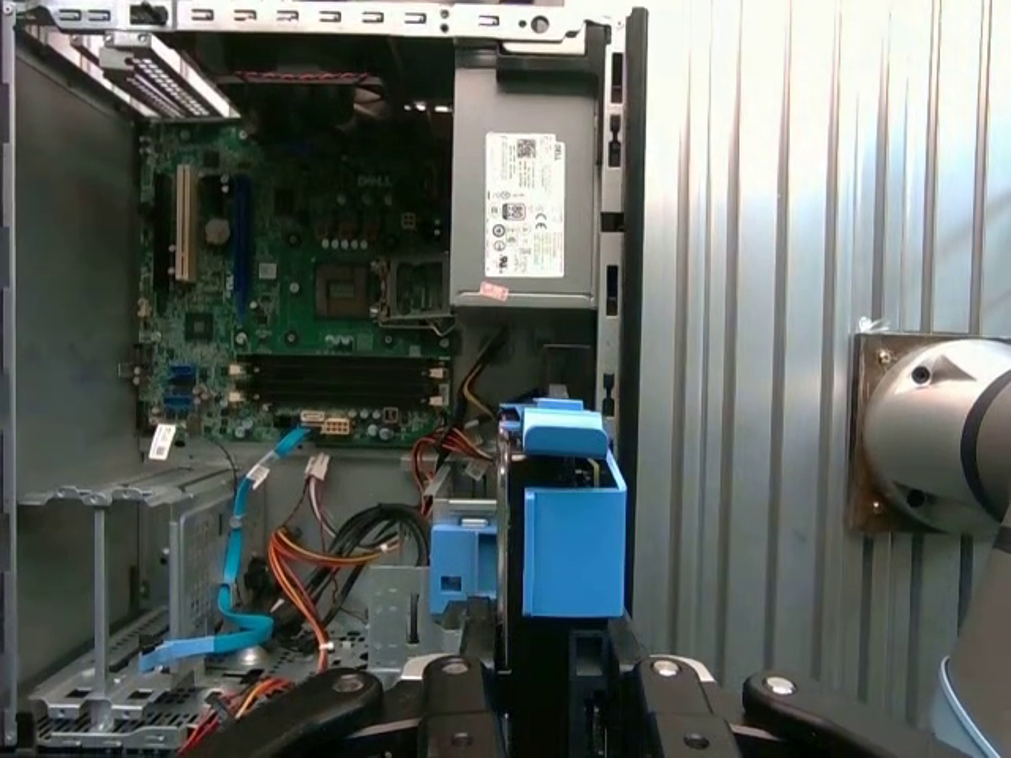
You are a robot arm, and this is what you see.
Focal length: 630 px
Give me the longest visible dimension of the grey power supply at pixel (525, 198). Use a full sentence.

Measured along its longest side, the grey power supply at pixel (525, 198) is about 118 millimetres.

The disk at pixel (569, 544) and the green motherboard at pixel (299, 285): distance? Use a full sentence.

The real-world distance between the disk at pixel (569, 544) and the green motherboard at pixel (299, 285) is approximately 407 millimetres.

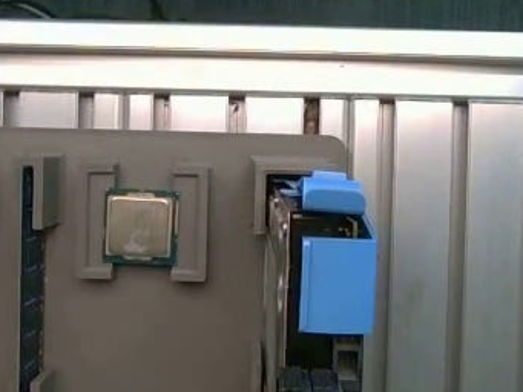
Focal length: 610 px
The processor chip at pixel (141, 227) and the disk at pixel (338, 282): distance? Use a full sentence.

The real-world distance between the processor chip at pixel (141, 227) and the disk at pixel (338, 282) is approximately 161 millimetres.

